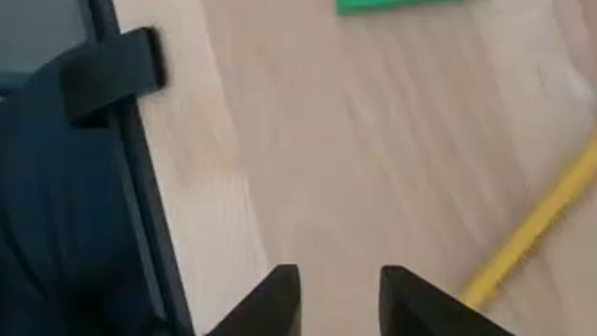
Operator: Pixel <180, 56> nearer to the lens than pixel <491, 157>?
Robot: no
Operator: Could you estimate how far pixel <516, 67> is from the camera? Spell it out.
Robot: seventeen centimetres
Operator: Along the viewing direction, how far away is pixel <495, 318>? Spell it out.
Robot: seventeen centimetres
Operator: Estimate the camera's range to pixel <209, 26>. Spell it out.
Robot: twenty-two centimetres
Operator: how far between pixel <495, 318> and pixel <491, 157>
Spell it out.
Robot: five centimetres
